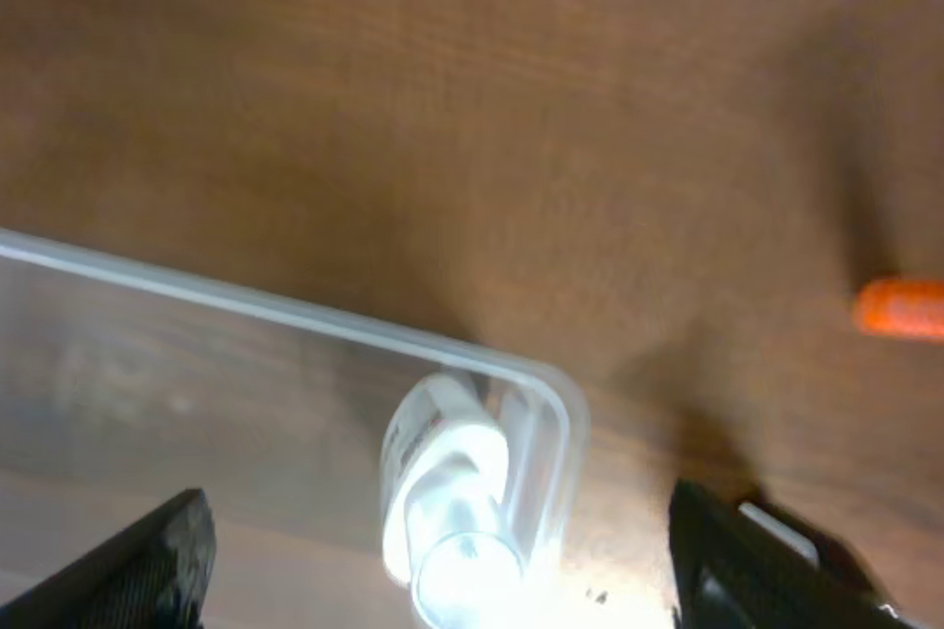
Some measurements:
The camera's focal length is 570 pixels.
With respect to the gripper tips, the lateral displacement of the orange tube is 23 centimetres right.
Measured along the approach axis, the fingertips are short of the orange tube by 17 centimetres.
